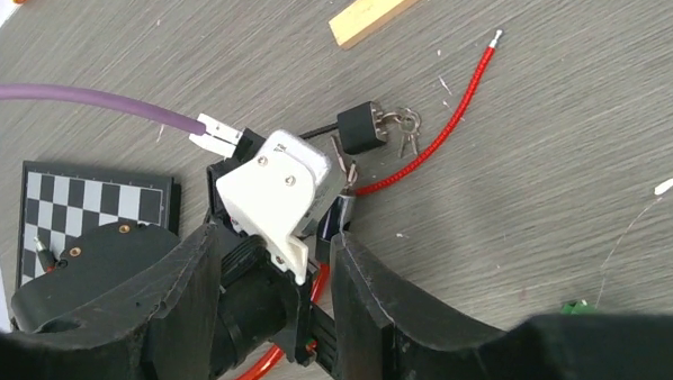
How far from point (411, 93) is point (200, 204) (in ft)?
0.785

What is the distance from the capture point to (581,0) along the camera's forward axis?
0.319 m

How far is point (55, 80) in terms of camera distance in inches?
24.76

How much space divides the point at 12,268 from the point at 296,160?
0.658m

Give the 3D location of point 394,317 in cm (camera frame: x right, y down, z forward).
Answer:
(0.9, 2.1, 8.3)

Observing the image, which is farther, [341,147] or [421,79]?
[341,147]

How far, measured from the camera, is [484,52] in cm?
34.7

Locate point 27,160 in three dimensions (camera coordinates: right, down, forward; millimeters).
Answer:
(-426, -41, 626)

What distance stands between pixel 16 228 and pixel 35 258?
105 mm

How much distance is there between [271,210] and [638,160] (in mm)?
220

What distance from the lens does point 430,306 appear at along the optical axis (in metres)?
0.091

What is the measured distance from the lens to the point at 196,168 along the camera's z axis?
0.487m

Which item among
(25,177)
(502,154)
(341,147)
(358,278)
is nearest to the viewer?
(358,278)

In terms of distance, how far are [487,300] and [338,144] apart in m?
0.164

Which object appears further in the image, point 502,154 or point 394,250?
point 394,250

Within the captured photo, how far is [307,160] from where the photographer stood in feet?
0.778

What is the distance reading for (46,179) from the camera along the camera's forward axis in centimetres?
59.8

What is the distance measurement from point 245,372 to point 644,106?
0.374m

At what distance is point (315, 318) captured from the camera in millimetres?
308

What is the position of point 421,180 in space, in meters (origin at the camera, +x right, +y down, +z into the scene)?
(0.061, -0.007, 0.369)

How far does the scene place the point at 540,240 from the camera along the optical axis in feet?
1.077

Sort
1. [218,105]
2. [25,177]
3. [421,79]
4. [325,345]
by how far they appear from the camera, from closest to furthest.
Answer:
1. [325,345]
2. [421,79]
3. [218,105]
4. [25,177]
